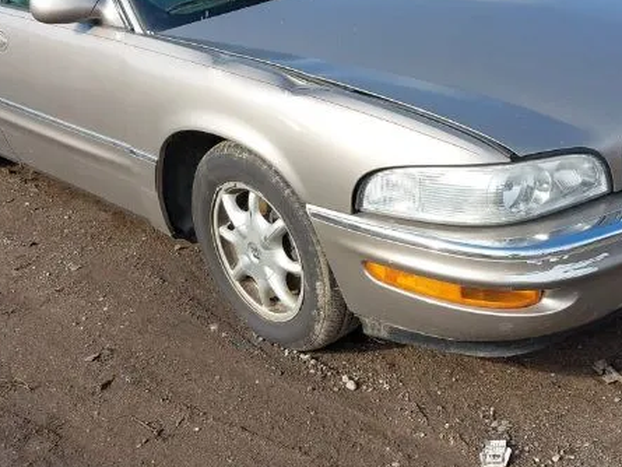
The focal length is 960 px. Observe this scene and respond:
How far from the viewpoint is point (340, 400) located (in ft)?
10.4

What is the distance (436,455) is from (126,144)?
1.65 meters

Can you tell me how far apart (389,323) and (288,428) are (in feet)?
1.55

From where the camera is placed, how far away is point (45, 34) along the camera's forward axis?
391 centimetres

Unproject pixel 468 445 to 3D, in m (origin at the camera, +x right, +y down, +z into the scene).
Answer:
(0.47, 0.63, 2.91)

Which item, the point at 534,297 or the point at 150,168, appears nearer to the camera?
the point at 534,297

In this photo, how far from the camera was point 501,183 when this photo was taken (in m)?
2.57

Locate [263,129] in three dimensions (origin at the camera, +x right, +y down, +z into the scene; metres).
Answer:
(-0.15, -0.33, 3.00)

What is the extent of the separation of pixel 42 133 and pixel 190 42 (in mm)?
1137

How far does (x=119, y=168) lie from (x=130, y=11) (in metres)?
0.62

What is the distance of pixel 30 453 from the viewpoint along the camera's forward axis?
3121 millimetres

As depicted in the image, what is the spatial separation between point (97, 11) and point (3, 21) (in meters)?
0.81

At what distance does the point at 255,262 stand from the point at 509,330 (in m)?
0.99

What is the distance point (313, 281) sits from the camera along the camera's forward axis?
121 inches

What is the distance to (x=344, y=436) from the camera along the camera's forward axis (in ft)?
9.85

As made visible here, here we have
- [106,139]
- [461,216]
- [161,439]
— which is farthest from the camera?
[106,139]

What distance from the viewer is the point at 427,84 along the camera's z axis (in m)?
2.85

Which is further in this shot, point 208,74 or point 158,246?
point 158,246

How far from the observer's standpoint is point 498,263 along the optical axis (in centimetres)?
260

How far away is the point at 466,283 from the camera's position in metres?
2.65

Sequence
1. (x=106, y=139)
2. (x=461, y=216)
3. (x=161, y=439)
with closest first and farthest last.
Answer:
(x=461, y=216) → (x=161, y=439) → (x=106, y=139)

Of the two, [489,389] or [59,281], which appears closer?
[489,389]

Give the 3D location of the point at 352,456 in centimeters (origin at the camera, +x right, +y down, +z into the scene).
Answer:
(12, 66, 291)
